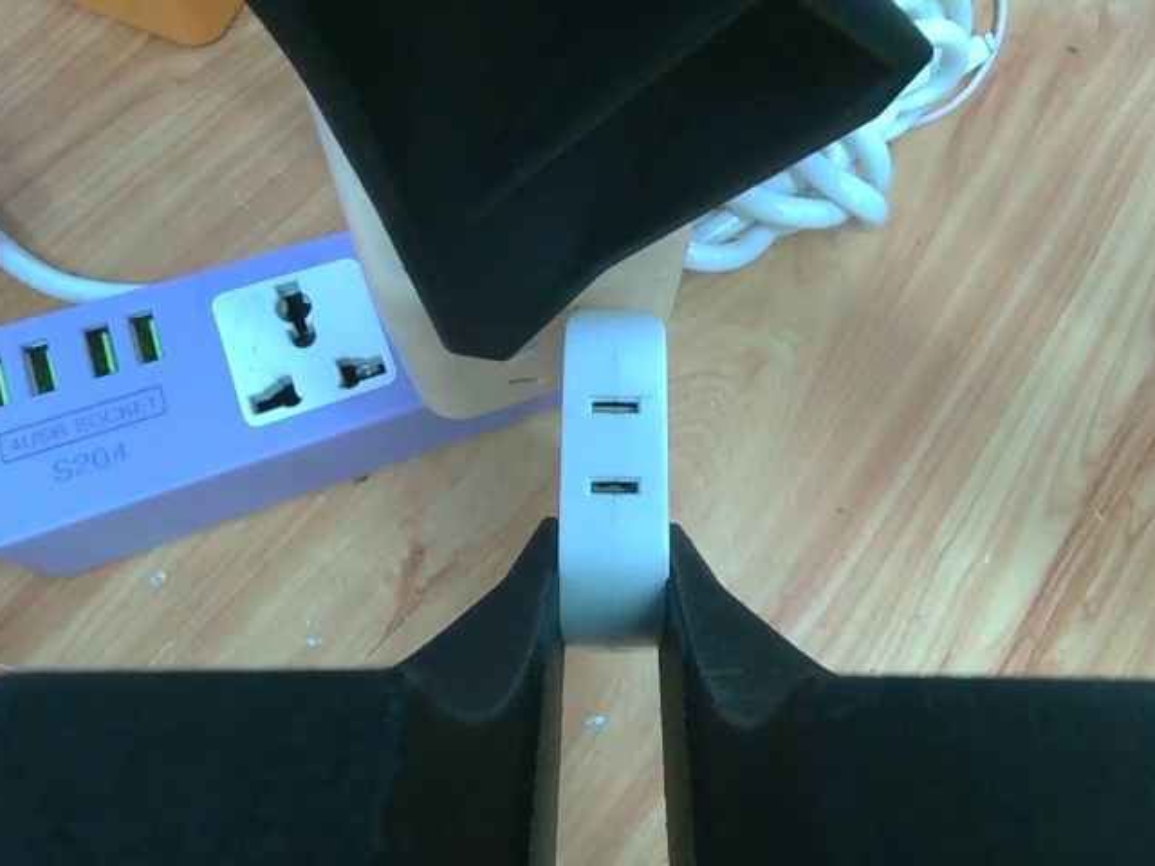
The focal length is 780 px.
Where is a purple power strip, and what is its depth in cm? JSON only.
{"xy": [118, 459], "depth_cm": 16.3}
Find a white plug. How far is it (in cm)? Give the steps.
Position in the image: (612, 533)
Edges: (613, 311), (613, 643)
Span in the image = 643 - 311 = 332 px
True span ≈ 5.2 cm
Distance = focal length × true span / span in the image = 780 × 5.2 / 332 = 12.2 cm
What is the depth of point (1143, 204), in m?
0.259
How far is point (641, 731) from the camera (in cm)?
19.2
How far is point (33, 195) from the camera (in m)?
0.207
